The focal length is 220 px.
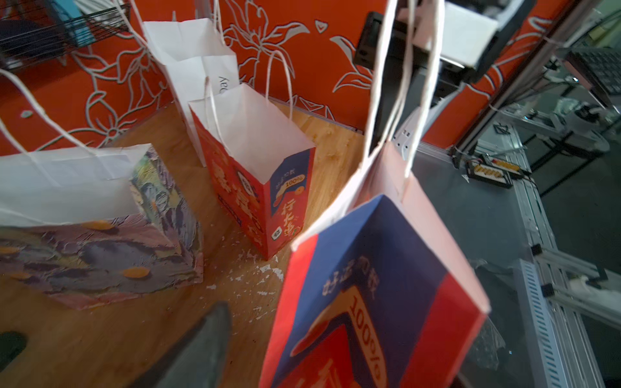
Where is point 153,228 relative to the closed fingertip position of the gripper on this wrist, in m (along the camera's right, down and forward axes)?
(-0.202, -0.003, 0.177)

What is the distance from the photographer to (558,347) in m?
0.478

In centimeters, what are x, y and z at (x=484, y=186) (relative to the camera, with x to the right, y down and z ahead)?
(58.2, -0.3, 74.1)

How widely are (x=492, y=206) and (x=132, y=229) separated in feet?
2.949

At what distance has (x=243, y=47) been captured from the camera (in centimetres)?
85.0

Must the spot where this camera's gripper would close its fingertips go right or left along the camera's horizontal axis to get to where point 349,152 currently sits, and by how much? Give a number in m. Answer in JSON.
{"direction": "right", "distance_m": 0.120}

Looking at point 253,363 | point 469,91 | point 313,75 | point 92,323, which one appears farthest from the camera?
point 313,75

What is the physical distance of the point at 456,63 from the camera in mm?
180

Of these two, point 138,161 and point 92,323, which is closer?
point 138,161

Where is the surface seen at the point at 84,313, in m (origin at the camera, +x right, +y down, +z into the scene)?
(-0.420, 0.216, 0.397)

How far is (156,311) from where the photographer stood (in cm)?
41.3

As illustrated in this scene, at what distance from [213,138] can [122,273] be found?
9.54 inches

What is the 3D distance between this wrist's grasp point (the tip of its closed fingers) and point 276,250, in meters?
0.419

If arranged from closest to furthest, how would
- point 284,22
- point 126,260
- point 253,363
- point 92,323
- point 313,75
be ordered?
point 253,363, point 126,260, point 92,323, point 284,22, point 313,75

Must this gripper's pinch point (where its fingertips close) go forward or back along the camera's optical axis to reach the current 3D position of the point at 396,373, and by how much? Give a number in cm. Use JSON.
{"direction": "back", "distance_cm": 2.9}

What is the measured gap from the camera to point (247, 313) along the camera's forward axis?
0.433 meters

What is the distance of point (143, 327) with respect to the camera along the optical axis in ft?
1.301

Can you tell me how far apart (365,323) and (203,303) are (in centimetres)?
45.4

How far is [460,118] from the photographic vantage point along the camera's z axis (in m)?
0.734

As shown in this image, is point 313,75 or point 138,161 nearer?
point 138,161

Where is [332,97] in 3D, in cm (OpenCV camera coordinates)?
(7.0, -33.2, 85.9)

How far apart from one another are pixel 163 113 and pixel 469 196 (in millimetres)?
1047

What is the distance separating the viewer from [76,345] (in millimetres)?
371

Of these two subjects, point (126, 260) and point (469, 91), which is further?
point (469, 91)

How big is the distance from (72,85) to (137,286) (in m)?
0.511

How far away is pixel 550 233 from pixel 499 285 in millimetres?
296

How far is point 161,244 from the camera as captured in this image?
305 millimetres
